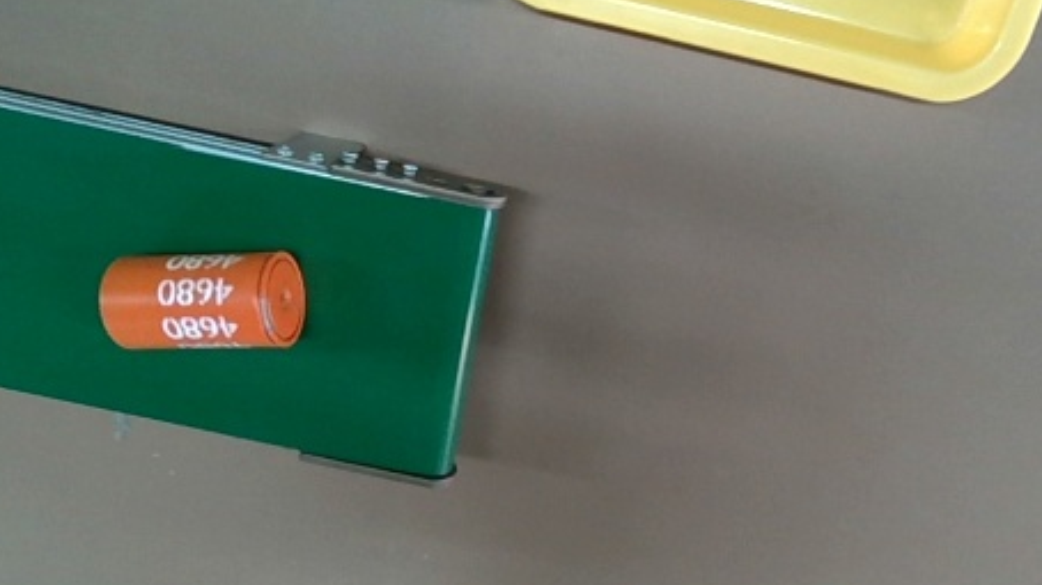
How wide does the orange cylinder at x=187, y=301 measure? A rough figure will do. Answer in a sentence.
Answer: I'd put it at 4 centimeters.
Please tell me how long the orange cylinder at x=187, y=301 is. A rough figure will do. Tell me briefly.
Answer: 10 centimeters or so.
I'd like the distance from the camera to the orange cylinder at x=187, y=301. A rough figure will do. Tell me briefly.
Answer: About 41 centimeters.
